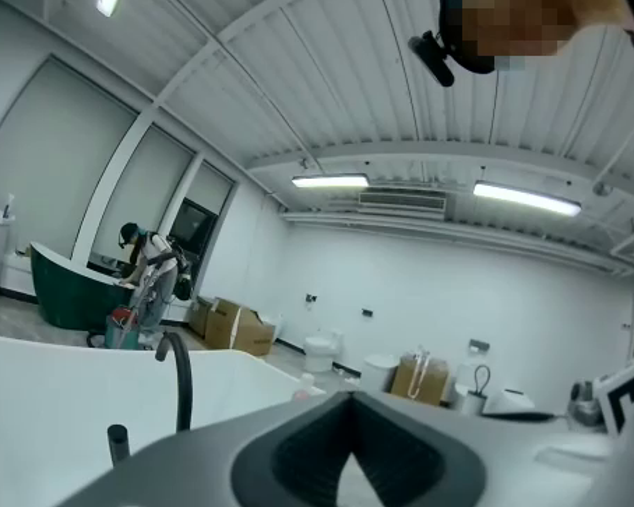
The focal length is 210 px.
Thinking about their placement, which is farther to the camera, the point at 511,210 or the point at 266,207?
the point at 266,207

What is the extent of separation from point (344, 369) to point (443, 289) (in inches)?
74.75

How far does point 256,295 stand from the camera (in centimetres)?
380.4

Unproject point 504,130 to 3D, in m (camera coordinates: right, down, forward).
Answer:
(1.574, -1.158, 1.328)

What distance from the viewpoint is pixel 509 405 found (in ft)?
4.415

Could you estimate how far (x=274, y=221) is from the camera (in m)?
4.062

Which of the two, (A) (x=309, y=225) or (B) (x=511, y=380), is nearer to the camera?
(B) (x=511, y=380)

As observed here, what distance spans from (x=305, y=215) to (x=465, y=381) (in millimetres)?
3508

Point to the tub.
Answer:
(18, 405)

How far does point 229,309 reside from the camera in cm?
243.0

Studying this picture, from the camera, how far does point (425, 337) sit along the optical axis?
2.506 metres

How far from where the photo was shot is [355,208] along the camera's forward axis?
339.4 cm

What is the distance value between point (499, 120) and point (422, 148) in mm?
744

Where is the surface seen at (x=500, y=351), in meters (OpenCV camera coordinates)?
(2.381, 1.207, 1.937)

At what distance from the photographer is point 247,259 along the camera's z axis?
364.1cm

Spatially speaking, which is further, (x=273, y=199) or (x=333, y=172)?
(x=273, y=199)

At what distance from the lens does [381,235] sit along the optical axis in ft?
11.110

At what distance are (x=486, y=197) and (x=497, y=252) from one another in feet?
2.863
